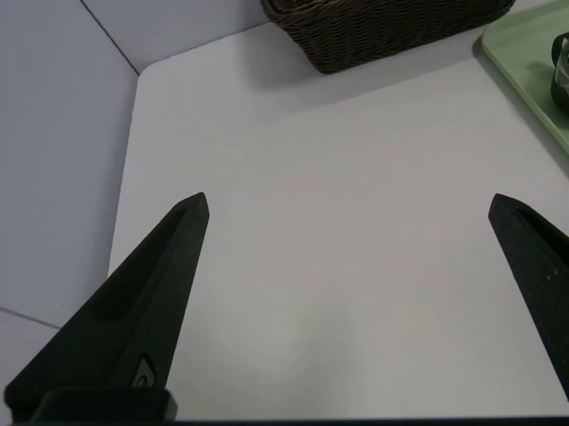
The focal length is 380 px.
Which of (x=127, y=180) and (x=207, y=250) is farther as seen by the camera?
(x=127, y=180)

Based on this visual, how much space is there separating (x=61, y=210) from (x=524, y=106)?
1.490ft

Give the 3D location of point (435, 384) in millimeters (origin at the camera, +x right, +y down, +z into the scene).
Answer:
(101, 115, 244)

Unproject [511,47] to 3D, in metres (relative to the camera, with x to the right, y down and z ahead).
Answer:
(0.237, -0.173, 0.375)

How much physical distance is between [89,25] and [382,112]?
0.401m

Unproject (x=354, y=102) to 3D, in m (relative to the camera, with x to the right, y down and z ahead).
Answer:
(0.076, -0.120, 0.410)

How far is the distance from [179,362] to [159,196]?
186mm

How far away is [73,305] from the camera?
0.374 metres

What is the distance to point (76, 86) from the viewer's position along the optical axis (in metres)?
0.462

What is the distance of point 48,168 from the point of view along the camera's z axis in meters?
0.390

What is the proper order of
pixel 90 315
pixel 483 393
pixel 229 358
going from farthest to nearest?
pixel 229 358, pixel 483 393, pixel 90 315

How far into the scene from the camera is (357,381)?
26.2 cm

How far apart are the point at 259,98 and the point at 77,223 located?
24.1cm

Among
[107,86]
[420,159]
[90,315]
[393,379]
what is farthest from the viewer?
[107,86]

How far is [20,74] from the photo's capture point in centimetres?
38.8

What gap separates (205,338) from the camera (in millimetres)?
321

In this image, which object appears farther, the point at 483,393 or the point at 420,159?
the point at 420,159

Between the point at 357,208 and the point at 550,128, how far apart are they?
17.9cm

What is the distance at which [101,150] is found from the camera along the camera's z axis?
47.6cm

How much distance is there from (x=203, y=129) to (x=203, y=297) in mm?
216

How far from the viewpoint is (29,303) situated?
33.3 cm

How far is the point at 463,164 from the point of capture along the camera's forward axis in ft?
1.065

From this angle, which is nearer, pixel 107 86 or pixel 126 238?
pixel 126 238
